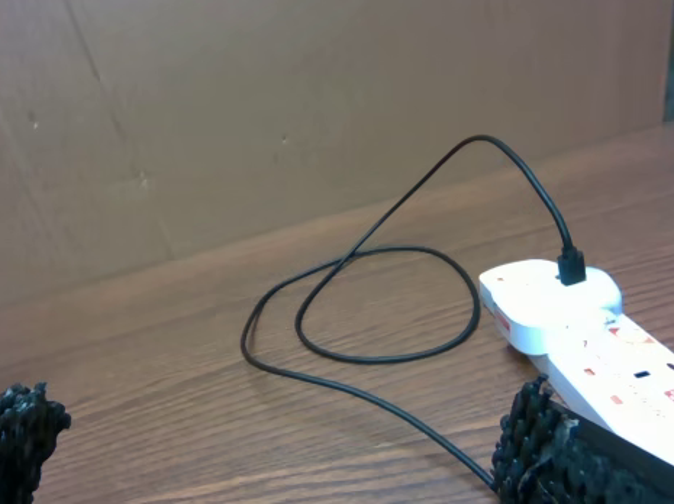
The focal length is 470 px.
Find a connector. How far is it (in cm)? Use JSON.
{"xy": [570, 259], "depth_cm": 29.2}
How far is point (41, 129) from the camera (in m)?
0.579
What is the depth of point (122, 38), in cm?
54.0
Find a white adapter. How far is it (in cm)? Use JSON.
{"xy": [625, 383], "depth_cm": 25.4}
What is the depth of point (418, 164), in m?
0.613
